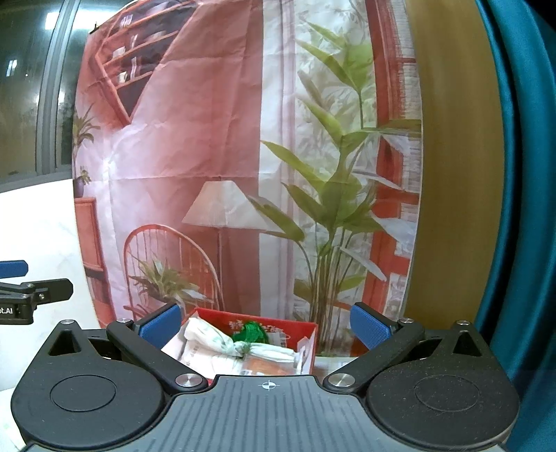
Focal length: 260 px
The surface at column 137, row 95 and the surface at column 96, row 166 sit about 12.8 inches from each other.
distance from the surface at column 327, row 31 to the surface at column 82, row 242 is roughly 47.3 inches
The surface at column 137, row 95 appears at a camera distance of 26.7 inches.
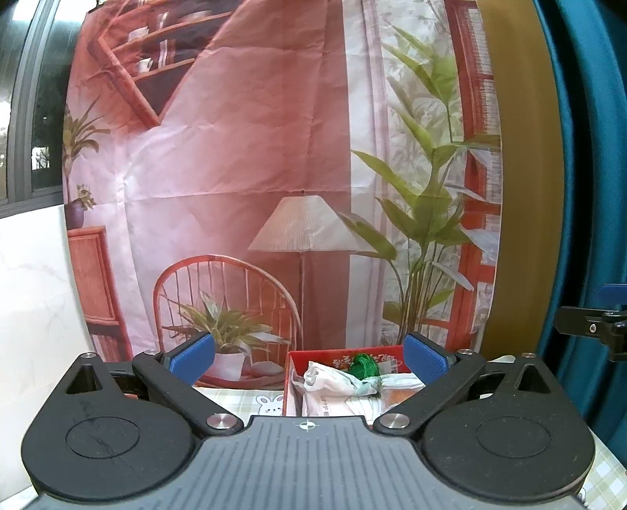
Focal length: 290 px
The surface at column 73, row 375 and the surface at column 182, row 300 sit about 25.9 inches from each other.
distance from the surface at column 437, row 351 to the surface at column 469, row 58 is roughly 29.3 inches
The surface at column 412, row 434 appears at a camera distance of 2.1 inches.
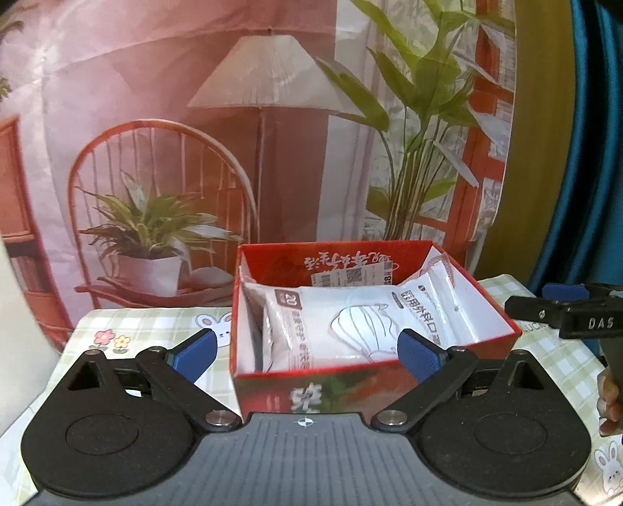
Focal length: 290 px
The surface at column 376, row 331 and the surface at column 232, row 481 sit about 10.8 inches from each other.
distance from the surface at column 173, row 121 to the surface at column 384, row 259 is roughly 15.7 inches
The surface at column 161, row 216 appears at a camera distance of 18.1 inches.
